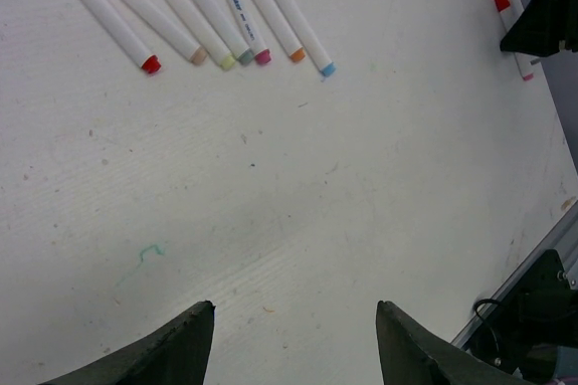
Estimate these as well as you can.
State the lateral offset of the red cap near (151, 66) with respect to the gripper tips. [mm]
My estimate is 103 mm to the left.
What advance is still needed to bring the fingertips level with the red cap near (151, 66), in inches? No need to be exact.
7 in from the fingertips.
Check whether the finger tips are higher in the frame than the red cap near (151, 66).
No.
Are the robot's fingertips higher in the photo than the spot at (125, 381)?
Yes.
